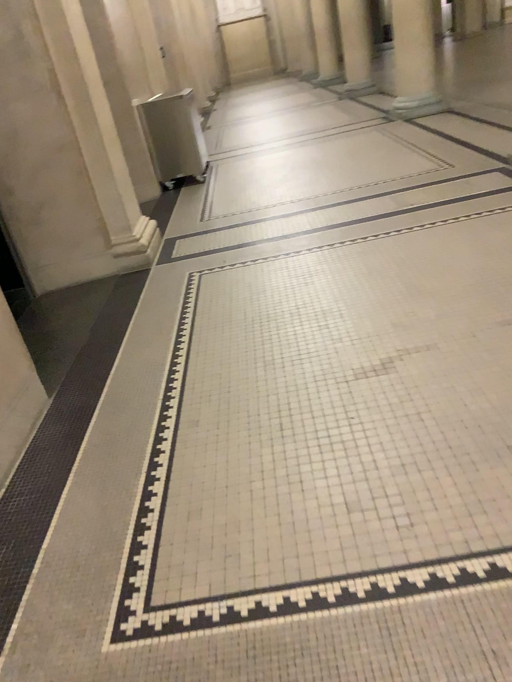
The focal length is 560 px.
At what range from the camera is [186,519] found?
73.9 inches

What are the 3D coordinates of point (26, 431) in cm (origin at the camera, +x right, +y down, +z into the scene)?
(-101, 43, 249)

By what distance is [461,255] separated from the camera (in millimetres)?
3389

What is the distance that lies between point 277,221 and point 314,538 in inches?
138

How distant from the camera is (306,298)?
3289mm

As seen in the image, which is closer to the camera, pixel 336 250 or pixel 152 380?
pixel 152 380

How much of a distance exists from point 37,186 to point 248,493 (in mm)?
3026

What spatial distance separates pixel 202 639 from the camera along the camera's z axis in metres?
1.48

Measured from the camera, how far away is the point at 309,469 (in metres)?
1.98

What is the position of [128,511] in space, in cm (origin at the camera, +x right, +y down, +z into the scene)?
(-44, 62, 197)

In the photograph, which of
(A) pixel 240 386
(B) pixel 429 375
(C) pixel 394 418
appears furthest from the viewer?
(A) pixel 240 386

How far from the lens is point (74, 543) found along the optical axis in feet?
6.16

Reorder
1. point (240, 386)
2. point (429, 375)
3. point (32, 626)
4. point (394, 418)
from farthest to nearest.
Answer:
point (240, 386) > point (429, 375) > point (394, 418) > point (32, 626)

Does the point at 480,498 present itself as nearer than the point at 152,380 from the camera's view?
Yes

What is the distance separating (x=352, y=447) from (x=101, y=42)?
147 inches

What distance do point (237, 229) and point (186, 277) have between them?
1.02 m

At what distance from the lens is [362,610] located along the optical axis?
4.79ft

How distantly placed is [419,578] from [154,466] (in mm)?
1065

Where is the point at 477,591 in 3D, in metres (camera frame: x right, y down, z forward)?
(0.57, 0.66, 1.44)

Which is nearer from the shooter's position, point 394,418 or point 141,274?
point 394,418

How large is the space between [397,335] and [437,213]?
6.12 ft

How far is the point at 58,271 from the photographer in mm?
4301

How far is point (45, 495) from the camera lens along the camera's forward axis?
84.1 inches
